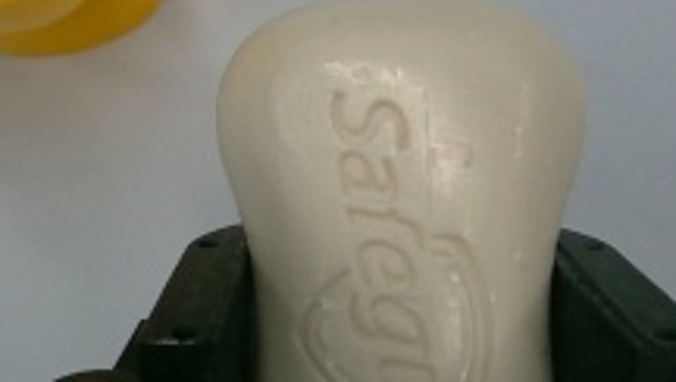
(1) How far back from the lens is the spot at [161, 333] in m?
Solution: approximately 0.072 meters
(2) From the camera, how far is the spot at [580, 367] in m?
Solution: approximately 0.081 meters
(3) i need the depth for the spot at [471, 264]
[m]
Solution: approximately 0.083 meters
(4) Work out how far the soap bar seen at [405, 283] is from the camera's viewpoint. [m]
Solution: approximately 0.082 meters
